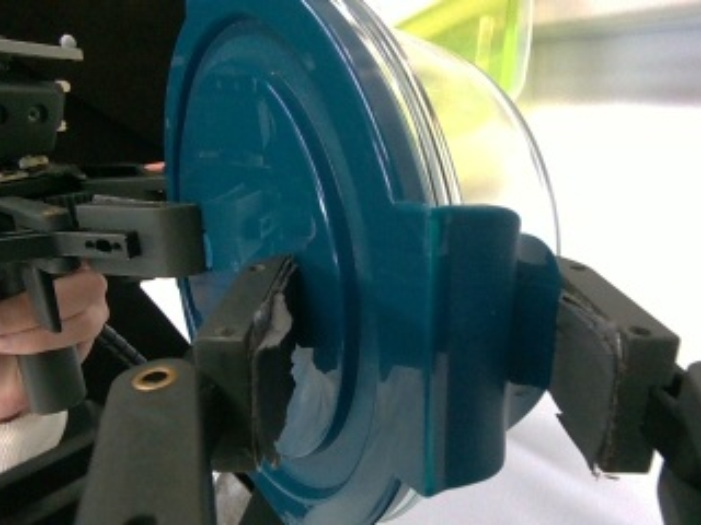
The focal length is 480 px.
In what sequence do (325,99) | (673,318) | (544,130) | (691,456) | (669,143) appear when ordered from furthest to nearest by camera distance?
(544,130), (669,143), (673,318), (325,99), (691,456)

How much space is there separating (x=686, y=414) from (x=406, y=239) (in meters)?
0.044

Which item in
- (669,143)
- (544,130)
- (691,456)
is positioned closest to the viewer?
(691,456)

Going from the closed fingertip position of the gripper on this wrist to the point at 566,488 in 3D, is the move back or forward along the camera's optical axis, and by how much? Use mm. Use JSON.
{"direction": "forward", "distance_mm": 66}

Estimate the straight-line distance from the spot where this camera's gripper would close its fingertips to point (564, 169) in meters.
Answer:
0.166

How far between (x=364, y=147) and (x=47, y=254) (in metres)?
0.135

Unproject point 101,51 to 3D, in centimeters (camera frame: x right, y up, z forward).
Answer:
(-55.5, 47.3, 108.3)

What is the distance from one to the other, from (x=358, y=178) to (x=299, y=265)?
0.026 metres

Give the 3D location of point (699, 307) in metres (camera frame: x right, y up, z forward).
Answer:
(0.132, -0.017, 0.172)

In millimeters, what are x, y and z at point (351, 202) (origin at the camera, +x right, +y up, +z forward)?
(0, 10, 79)

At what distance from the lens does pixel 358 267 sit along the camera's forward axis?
80mm

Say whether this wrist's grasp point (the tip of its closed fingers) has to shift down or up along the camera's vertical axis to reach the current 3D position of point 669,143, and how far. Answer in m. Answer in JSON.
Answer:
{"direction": "up", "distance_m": 0.060}

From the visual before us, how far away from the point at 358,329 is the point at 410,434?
2.0 centimetres

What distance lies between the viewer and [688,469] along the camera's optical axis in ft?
0.198

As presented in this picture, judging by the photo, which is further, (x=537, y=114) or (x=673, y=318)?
(x=537, y=114)

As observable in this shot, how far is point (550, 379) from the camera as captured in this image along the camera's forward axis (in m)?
0.082

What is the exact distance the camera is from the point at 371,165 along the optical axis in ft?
0.238

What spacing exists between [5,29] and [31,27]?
4.6 cm

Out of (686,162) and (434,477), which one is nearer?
(434,477)

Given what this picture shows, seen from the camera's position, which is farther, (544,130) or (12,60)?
(544,130)

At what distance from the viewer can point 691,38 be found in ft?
0.713

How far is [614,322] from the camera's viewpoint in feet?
0.225

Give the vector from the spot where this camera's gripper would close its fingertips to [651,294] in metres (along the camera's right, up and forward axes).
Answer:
(0.108, -0.006, 0.074)

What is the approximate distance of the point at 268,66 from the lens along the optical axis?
9.8 centimetres

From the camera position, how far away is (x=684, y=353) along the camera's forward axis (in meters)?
0.170

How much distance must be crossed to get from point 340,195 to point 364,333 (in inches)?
0.95

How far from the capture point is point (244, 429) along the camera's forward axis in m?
0.066
